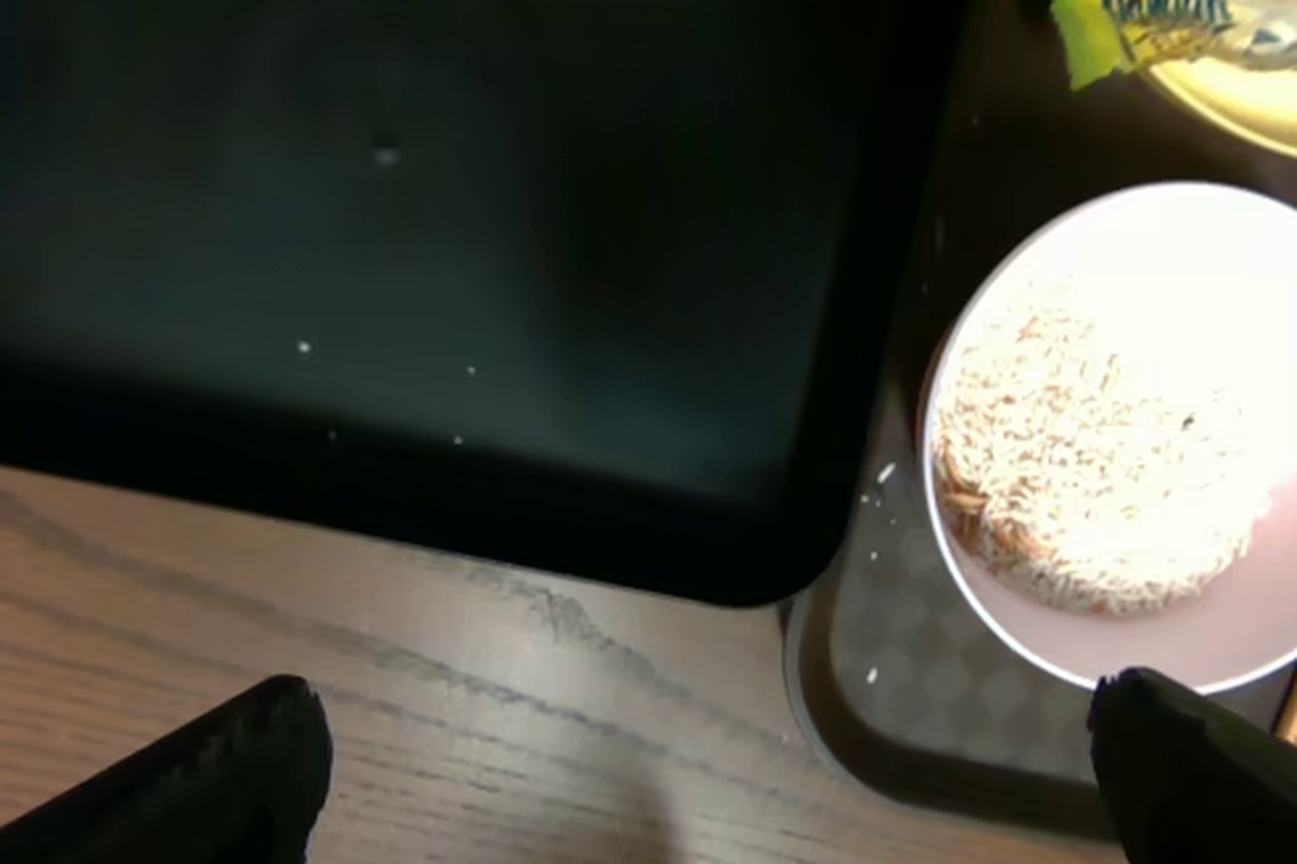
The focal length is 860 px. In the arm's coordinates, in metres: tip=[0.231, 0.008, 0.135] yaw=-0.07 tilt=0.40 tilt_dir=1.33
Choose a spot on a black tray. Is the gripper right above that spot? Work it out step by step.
Black tray: pixel (389, 236)
Going straight down, the gripper lands at: (663, 505)
Gap right in the picture ≈ -0.073 m
Gap up in the picture ≈ 0.072 m
Picture right, in the arm's axes = (cos(yaw), sin(yaw)) = (cos(-0.07), sin(-0.07)) = (0.998, -0.070)
Picture up, in the arm's axes = (-sin(yaw), cos(yaw)) = (0.070, 0.998)
Move = gap right × picture right + gap up × picture up = -0.073 × (0.998, -0.070) + 0.072 × (0.070, 0.998) = (-0.068, 0.077) m
Goal = tip + move = (0.231, 0.008) + (-0.068, 0.077) = (0.163, 0.085) m
Length of the move = √((-0.068)² + 0.077²) = 0.103 m
Lined up (within 0.02 m)? 0.103 ≥ 0.02, so no
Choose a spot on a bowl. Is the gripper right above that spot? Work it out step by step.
Bowl: pixel (1258, 302)
Going straight down, the gripper lands at: (663, 505)
Gap right in the picture ≈ 0.150 m
Gap up in the picture ≈ 0.056 m
Picture right, in the arm's axes = (cos(yaw), sin(yaw)) = (cos(-0.07), sin(-0.07)) = (0.998, -0.070)
Picture up, in the arm's axes = (-sin(yaw), cos(yaw)) = (0.070, 0.998)
Move = gap right × picture right + gap up × picture up = 0.150 × (0.998, -0.070) + 0.056 × (0.070, 0.998) = (0.154, 0.045) m
Goal = tip + move = (0.231, 0.008) + (0.154, 0.045) = (0.385, 0.053) m
Length of the move = √(0.154² + 0.045²) = 0.160 m
Lined up (within 0.02 m)? 0.160 ≥ 0.02, so no
